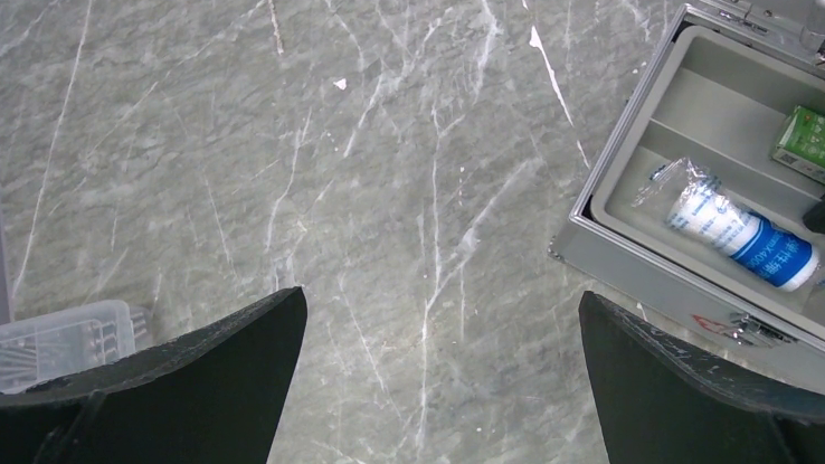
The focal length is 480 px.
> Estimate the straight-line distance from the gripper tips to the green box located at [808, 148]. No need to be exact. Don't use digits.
Twenty-seven centimetres
